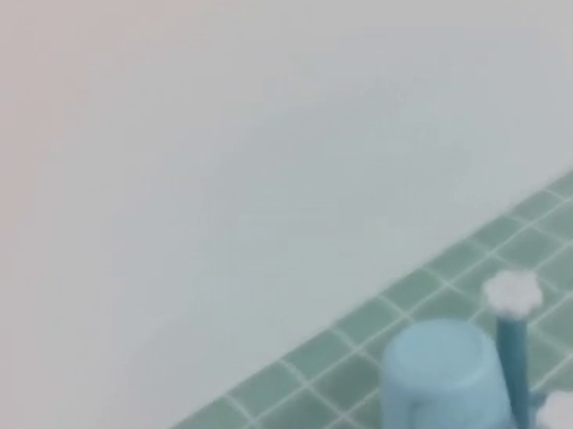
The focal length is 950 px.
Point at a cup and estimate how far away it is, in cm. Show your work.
Position in the image: (448, 426)
Endpoints: (382, 428), (513, 417)
Size in pixels = sqrt((513 - 382)^2 + (428 - 417)^2) = 131 px
True size: about 6.6 cm
Distance from the camera = focal length * true size / size in pixels = 950 * 6.6 / 131 = 47.9 cm
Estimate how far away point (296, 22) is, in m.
0.55
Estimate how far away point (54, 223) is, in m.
0.51
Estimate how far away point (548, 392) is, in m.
0.62
